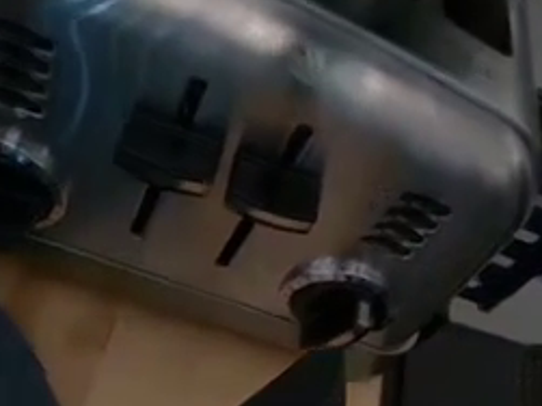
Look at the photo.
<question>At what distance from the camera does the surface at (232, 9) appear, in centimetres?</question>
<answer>24.6 centimetres</answer>
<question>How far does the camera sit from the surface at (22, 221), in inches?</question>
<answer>12.2 inches</answer>
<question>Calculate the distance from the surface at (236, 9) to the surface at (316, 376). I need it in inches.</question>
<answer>7.1 inches</answer>
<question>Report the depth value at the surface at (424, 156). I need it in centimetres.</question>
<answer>26.3 centimetres</answer>
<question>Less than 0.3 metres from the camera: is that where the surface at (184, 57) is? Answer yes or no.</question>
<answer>yes</answer>
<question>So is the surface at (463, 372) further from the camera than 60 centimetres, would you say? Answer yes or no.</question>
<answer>yes</answer>
